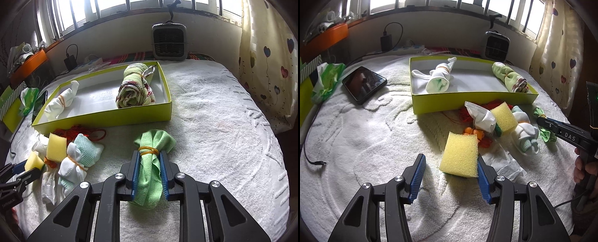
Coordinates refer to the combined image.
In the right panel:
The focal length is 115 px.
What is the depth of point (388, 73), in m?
0.220
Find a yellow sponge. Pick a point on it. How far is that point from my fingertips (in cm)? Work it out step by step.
Where the fingertips would meet: at (448, 156), depth ≈ 13.1 cm
Yellow sponge: at (460, 154), depth ≈ 10.5 cm
Forward = object depth - fingertip depth = 10.5 - 13.1 = -2.6 cm
Right of the fingertips ≈ 1.1 cm
Down from the fingertips ≈ -0.9 cm
Straight-line distance = √(forward² + right² + down²) = √((-2.6)² + 1.1² + (-0.9)²) = 3.0 cm
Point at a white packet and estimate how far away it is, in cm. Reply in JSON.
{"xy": [481, 118], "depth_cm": 12.7}
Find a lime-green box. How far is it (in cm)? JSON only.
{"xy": [449, 103], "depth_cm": 15.7}
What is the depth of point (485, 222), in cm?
8.6
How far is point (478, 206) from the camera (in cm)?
9.8
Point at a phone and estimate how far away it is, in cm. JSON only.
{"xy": [364, 84], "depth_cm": 18.0}
